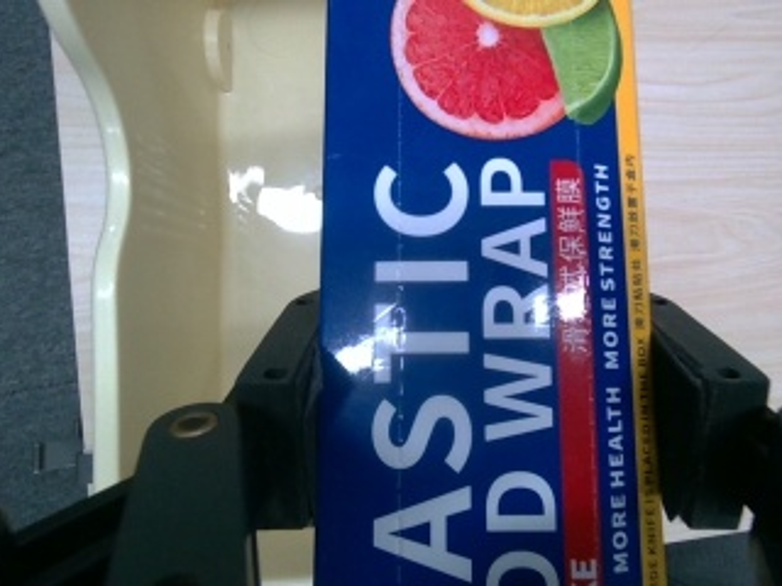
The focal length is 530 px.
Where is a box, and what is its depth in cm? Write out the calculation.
Position in the image: (480, 303)
Edges: (321, 292), (648, 292)
Span in the image = 648 - 321 = 327 px
Physical span ≈ 5.3 cm
Depth = focal length · physical span / span in the image = 530 · 5.3 / 327 = 8.6 cm
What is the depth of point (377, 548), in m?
0.079
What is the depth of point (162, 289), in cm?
26.7
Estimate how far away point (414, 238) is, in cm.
8.6
